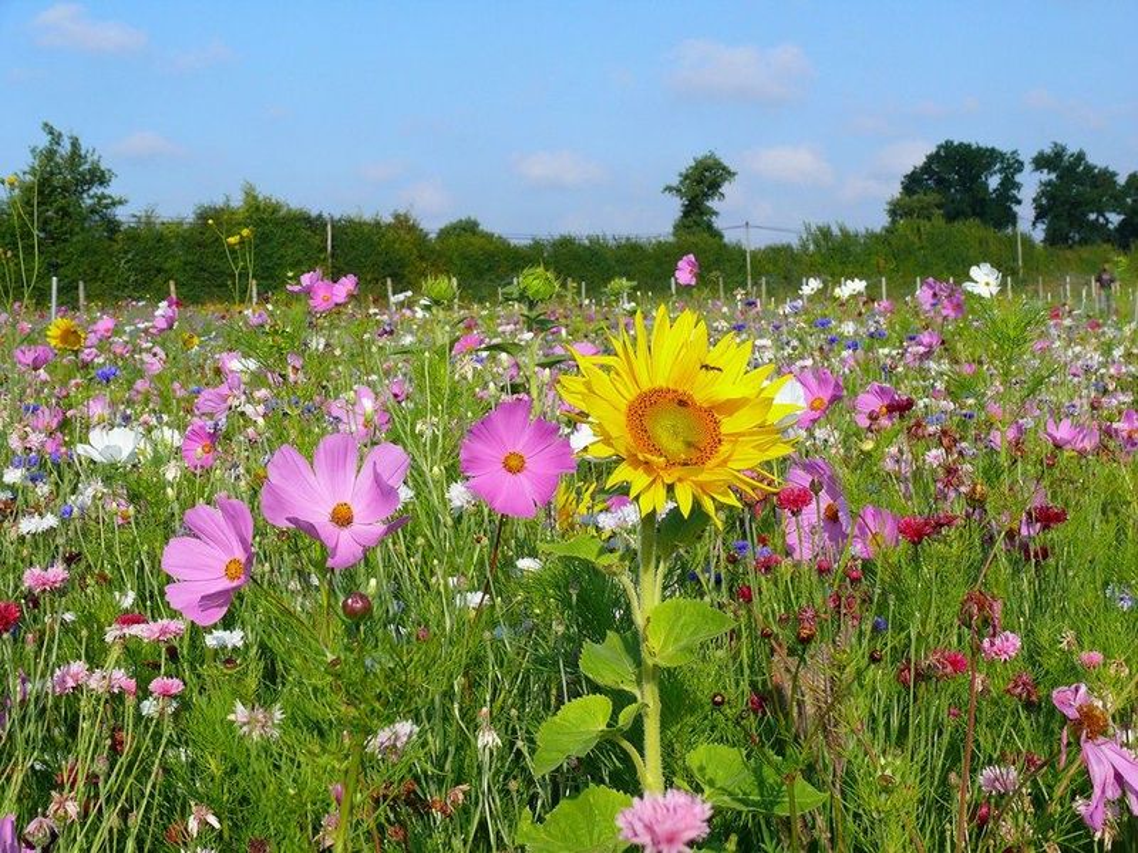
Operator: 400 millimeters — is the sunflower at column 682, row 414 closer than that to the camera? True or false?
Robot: false
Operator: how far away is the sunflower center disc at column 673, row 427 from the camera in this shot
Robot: It's 98.0 centimeters away.
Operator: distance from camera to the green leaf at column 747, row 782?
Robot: Somewhere near 96.4 centimeters.
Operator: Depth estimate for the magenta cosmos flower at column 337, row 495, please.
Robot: Roughly 105.2 centimeters from the viewpoint.
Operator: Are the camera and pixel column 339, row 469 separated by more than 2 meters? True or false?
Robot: false
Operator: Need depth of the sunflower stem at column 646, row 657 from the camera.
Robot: Close to 95.9 centimeters.
